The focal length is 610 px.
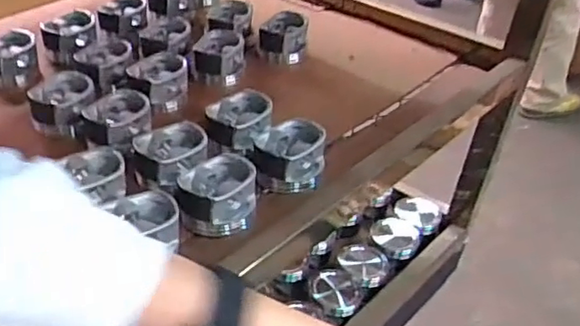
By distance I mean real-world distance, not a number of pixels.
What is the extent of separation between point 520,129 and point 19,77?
189.0 cm

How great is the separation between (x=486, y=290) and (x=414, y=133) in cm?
120.0

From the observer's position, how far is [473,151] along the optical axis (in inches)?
38.31

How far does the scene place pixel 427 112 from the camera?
2.354 ft

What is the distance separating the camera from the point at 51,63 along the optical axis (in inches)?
32.48

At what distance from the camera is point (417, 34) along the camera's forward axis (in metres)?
0.957

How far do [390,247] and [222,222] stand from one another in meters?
0.472

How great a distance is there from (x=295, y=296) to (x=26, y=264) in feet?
2.322

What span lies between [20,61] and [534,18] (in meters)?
0.662

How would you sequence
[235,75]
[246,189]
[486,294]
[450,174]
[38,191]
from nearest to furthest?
[38,191]
[246,189]
[235,75]
[450,174]
[486,294]

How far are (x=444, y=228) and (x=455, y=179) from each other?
87 mm

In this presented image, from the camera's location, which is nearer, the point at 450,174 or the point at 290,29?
the point at 290,29

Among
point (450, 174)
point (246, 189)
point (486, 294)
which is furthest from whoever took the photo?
point (486, 294)

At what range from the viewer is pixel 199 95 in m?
0.821

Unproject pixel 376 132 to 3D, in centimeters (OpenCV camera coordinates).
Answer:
(9.9, -3.5, 72.4)

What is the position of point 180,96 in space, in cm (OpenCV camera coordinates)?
(-13.9, -8.4, 76.2)

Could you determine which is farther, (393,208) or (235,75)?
(393,208)

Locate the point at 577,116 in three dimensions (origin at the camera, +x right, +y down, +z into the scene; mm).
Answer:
(945, -150, 2158)

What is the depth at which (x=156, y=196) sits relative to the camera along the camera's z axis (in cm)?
54.2

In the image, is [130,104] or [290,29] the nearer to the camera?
[130,104]

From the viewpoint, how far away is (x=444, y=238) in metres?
1.008

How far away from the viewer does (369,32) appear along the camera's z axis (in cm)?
100.6

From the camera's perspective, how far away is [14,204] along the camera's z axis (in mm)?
247
